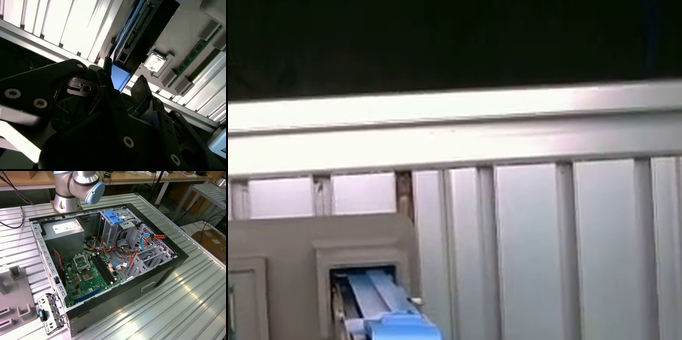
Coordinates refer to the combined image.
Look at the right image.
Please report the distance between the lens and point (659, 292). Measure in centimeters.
about 33 centimeters
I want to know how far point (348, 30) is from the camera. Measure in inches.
about 44 inches
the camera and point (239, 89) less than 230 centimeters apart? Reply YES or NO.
YES
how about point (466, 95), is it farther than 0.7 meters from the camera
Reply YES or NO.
NO
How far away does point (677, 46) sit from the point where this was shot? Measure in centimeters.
about 124 centimeters
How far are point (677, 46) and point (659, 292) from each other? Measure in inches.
about 40 inches
